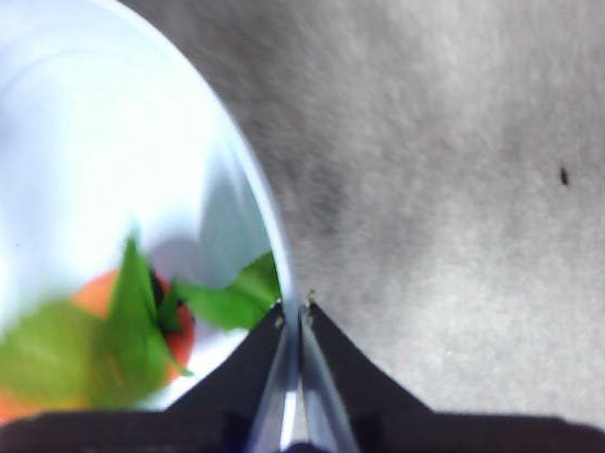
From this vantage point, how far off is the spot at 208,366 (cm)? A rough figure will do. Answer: 17
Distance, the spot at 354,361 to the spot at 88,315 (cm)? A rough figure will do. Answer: 13
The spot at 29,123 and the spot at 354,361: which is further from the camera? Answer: spot at 29,123
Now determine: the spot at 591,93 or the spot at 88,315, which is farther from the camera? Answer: spot at 88,315
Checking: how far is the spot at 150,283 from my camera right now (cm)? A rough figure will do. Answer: 18
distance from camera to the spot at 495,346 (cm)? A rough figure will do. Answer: 17
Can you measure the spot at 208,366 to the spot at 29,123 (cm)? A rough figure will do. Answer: 11
